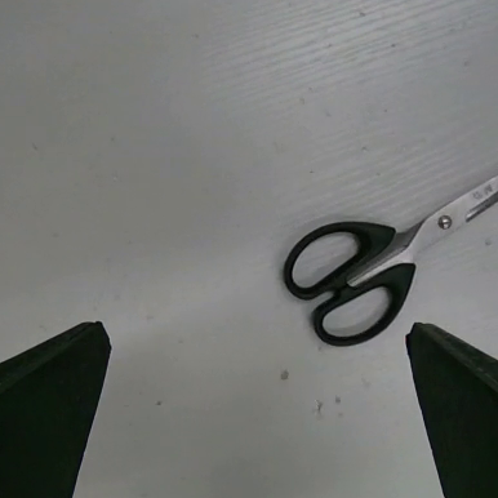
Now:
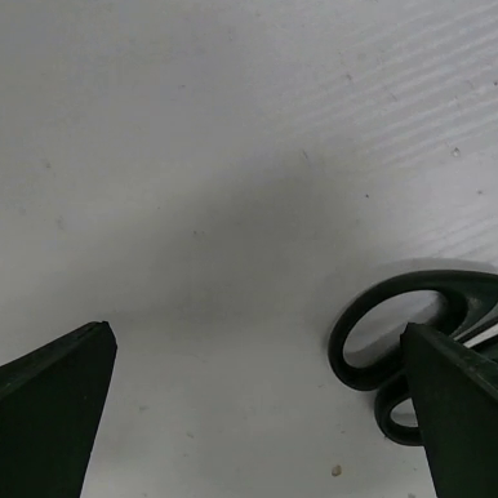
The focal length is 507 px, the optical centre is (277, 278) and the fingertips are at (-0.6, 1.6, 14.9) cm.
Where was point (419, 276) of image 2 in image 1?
[340, 225]
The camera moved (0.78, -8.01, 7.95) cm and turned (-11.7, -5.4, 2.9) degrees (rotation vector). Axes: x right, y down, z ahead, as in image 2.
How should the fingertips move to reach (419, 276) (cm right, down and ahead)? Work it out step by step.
Match in image 1: (340, 225)
Lens distortion: small
Without the rotation = (340, 225) rotated by (11.7, 5.4, -2.9) degrees = (388, 110)
Parallax in y = 110 − 276 = -166 px
Pixels from centre = 110 − 278 = -168 px
Depth = (focal length × move down − pixels from centre × move ahead) / parallax = (507 × (-8.01) − (-168) × 7.95) / (-166) = (-4061.07 − (-1335.6)) / (-166) = -2725.47 / (-166) = 16.4 cm
Right of the camera = (x − centre x) × depth / focal length = (419 − 277) × 16.4 / 507 = 4.6 cm
Down from the camera = (y − centre y) × depth / focal length = (276 − 278) × 16.4 / 507 = -0.1 cm
From the fingertips = (right, down, depth) − fingertips = (4.6, -0.1, 16.4) − (-0.6, 1.6, 14.9) = (5.2, -1.7, 1.5) cm
Between the fingers? no
